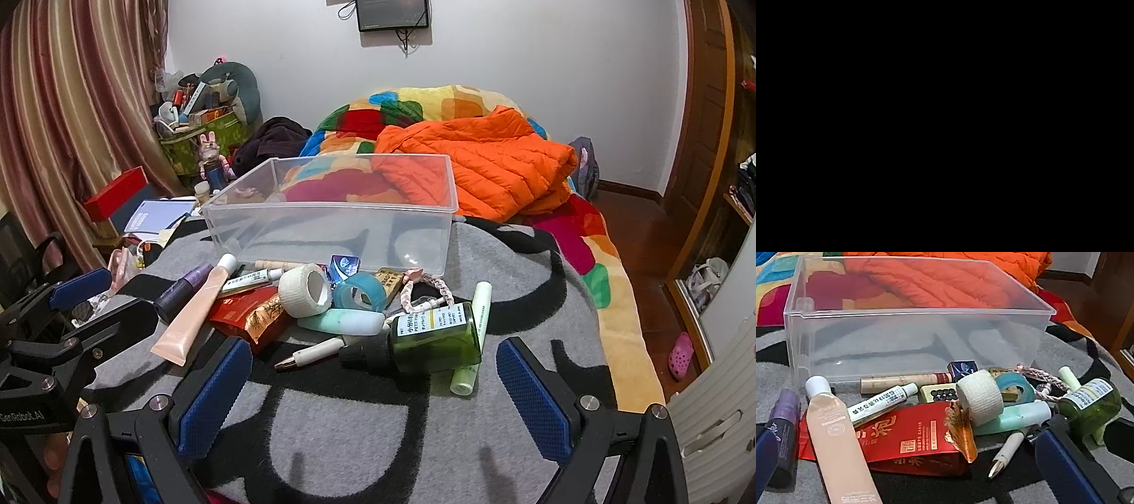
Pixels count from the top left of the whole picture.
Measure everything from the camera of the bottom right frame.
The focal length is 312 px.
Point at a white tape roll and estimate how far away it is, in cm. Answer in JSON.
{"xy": [981, 396], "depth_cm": 21.3}
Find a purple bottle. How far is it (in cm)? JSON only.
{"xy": [786, 434], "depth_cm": 19.6}
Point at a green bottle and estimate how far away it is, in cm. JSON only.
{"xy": [1092, 406], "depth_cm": 21.8}
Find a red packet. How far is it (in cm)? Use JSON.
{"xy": [912, 439], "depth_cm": 20.4}
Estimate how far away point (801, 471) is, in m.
0.19
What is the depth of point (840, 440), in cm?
19.9
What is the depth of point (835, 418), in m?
0.22
